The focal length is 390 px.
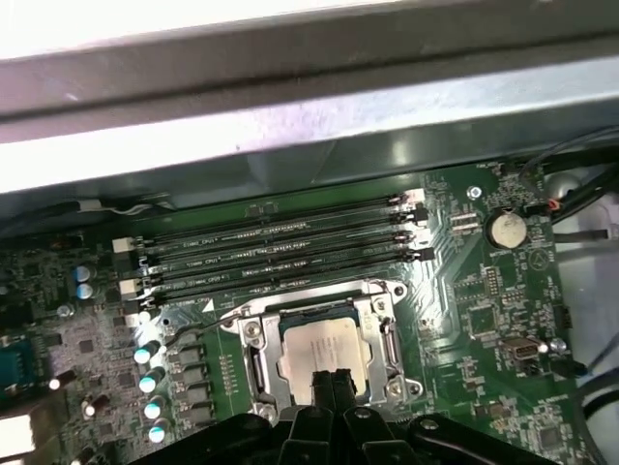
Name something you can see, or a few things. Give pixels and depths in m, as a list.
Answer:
- coin battery [504,228]: 0.213 m
- cpu [315,348]: 0.203 m

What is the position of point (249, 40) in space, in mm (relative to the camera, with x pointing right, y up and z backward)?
(-9, 30, -57)

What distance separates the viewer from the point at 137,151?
5.8cm

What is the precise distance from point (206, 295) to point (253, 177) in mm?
78

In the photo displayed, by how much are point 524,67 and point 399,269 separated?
0.160 meters

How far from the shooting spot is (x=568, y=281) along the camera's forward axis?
0.238m

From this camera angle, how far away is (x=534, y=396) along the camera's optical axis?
221 millimetres

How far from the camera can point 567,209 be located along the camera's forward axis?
23.2 cm

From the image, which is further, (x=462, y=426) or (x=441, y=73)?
(x=462, y=426)

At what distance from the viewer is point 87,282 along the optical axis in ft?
0.651

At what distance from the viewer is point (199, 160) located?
5.9 centimetres

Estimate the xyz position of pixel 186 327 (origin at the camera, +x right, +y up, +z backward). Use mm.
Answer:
(-65, -48, -205)

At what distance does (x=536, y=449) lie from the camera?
0.221 meters

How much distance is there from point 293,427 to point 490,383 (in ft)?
0.533

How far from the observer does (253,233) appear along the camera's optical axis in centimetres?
20.7

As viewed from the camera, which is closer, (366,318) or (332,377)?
(332,377)

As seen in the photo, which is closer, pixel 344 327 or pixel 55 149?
pixel 55 149

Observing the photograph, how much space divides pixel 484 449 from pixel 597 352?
19.8 cm
